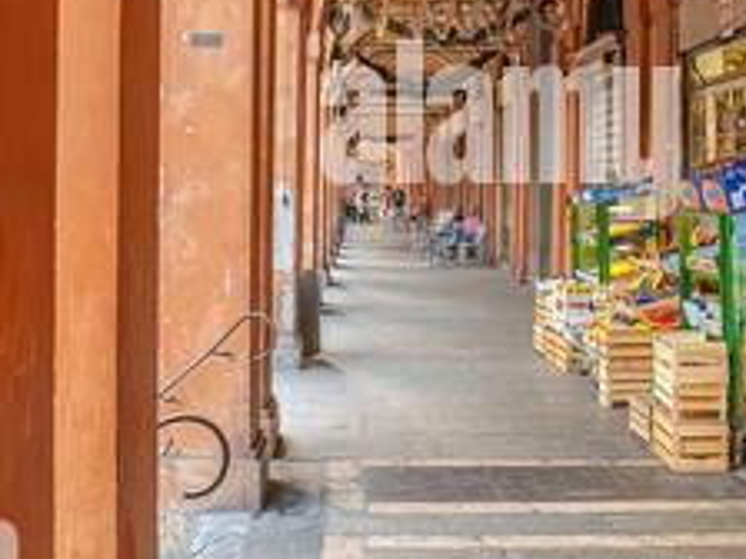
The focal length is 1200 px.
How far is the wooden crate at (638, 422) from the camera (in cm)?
733.2
